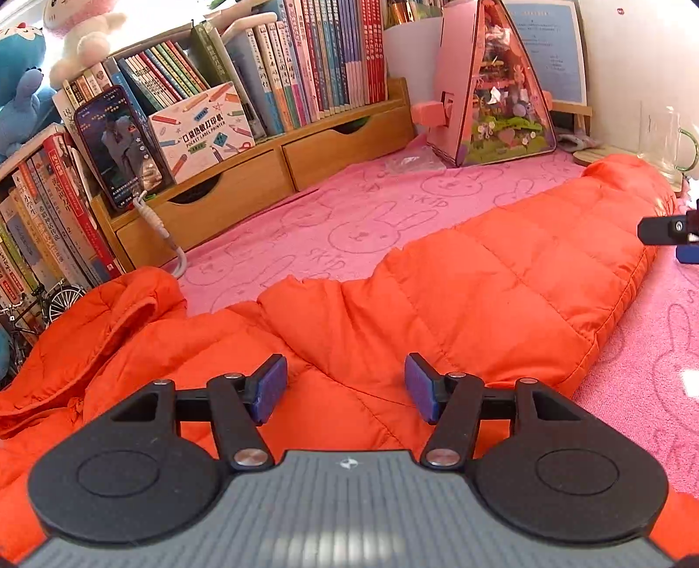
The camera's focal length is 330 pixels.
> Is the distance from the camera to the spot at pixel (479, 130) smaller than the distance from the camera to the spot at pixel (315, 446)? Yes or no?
No.
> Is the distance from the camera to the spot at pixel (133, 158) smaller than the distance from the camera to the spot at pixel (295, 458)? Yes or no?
No.
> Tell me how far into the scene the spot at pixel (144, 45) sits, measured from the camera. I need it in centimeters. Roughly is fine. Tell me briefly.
Roughly 29 cm from the viewpoint.
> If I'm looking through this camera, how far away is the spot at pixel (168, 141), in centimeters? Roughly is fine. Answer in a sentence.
It's roughly 31 cm from the lens.
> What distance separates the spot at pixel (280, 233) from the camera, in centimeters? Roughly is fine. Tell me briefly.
Somewhere near 36 cm.
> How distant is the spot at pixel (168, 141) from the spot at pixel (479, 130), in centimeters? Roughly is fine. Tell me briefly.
Estimated: 39 cm.
